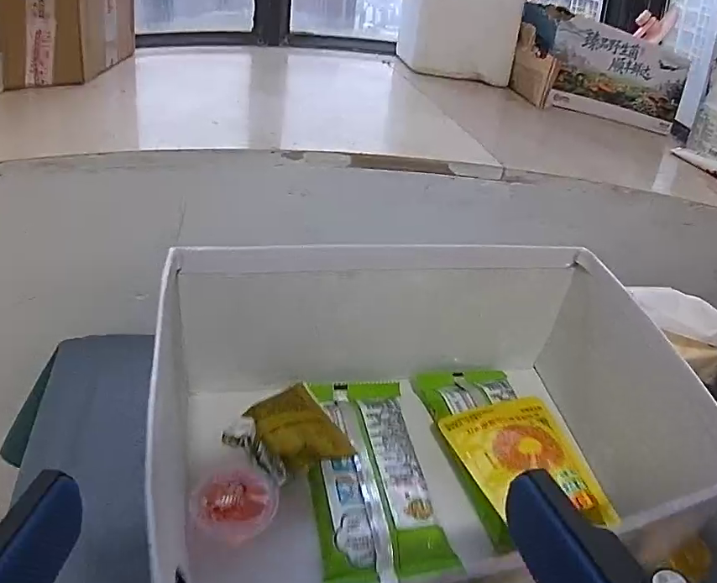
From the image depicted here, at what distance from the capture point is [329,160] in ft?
1.347

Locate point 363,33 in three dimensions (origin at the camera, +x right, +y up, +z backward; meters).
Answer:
(0.021, 0.486, -0.888)

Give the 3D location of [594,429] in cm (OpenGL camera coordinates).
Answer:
(17.3, -9.6, -33.8)

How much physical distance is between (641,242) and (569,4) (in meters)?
0.679

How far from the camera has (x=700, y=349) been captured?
0.348 metres

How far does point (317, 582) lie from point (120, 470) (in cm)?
14.4

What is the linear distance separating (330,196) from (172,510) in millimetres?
290

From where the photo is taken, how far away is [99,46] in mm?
571

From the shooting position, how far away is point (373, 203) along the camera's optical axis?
0.433m

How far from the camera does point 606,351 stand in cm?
33.1

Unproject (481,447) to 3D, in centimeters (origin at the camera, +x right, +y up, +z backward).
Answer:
(7.9, -9.7, -30.9)

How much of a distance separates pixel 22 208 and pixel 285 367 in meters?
0.263

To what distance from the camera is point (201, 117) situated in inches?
17.84

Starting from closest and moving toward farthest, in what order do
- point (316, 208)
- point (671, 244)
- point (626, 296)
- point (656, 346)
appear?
point (656, 346)
point (626, 296)
point (316, 208)
point (671, 244)

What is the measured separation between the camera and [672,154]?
677 mm

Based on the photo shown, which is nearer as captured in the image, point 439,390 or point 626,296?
point 626,296

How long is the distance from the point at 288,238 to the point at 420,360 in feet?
0.510

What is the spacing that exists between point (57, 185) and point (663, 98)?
2.983ft

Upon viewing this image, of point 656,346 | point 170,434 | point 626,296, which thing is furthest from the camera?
point 626,296

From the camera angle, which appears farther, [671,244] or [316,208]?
[671,244]

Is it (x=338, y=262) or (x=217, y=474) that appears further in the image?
(x=338, y=262)

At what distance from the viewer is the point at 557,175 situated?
45.7 cm

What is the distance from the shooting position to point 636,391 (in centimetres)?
29.8
